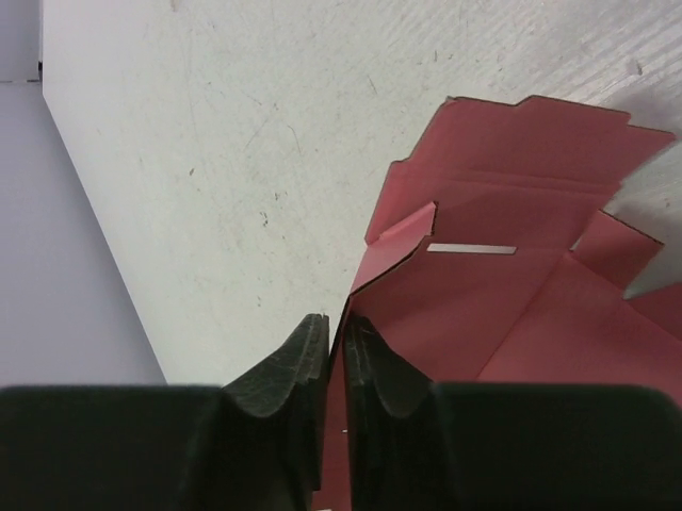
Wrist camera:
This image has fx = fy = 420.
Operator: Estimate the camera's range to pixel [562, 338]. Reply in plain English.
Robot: It's about 6.3 inches away.
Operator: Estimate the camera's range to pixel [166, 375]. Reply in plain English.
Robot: It's about 25.3 inches away.
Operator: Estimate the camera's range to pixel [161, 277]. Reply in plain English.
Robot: It's about 20.3 inches away.
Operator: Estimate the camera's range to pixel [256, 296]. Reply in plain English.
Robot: It's about 13.6 inches away.
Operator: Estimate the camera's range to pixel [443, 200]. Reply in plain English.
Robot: It's about 5.4 inches away.
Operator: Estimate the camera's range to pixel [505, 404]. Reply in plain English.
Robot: It's about 1.2 inches away.
